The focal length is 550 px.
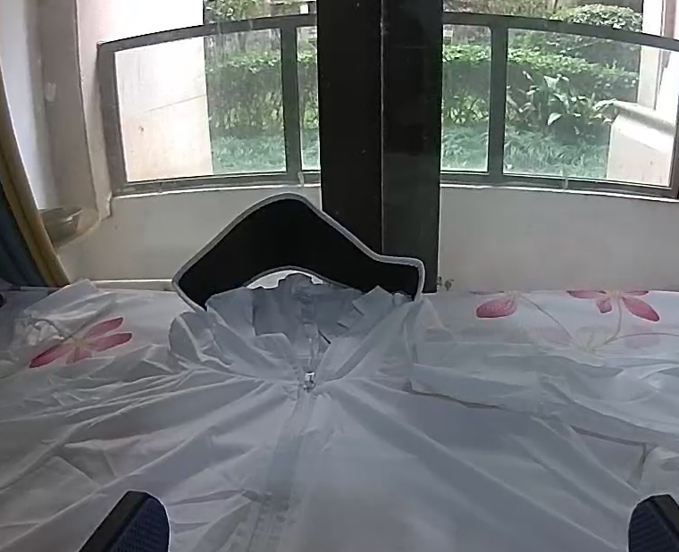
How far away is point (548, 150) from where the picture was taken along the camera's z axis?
189.9 cm

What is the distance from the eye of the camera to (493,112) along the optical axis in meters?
1.86

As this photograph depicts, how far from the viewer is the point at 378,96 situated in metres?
0.55

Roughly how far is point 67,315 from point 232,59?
5.257 feet

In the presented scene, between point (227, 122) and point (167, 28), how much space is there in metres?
0.45

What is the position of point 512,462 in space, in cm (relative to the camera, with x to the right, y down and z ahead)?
(10.8, 11.6, 32.2)

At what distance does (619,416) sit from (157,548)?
0.34 metres

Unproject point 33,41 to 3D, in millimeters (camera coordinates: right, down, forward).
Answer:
(-1134, -889, 1686)

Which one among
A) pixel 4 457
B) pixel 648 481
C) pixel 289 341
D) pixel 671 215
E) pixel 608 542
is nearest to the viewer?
pixel 608 542

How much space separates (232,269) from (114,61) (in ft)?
5.87

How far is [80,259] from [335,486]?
2131mm

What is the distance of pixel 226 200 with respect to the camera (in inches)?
79.20

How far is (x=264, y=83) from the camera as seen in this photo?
1.94 m

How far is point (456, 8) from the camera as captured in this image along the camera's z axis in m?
1.76

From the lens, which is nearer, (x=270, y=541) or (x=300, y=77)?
(x=270, y=541)

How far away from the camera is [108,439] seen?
0.37 meters

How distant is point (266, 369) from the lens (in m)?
0.43

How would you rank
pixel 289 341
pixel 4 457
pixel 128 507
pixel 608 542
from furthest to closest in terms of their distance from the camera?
1. pixel 289 341
2. pixel 4 457
3. pixel 608 542
4. pixel 128 507

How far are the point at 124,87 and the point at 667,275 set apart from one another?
222.3cm

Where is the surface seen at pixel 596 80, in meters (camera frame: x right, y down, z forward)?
(0.908, -0.742, 1.783)

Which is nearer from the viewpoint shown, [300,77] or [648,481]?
[648,481]

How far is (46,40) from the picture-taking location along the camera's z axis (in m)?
1.72

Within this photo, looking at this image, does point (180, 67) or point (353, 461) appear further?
point (180, 67)
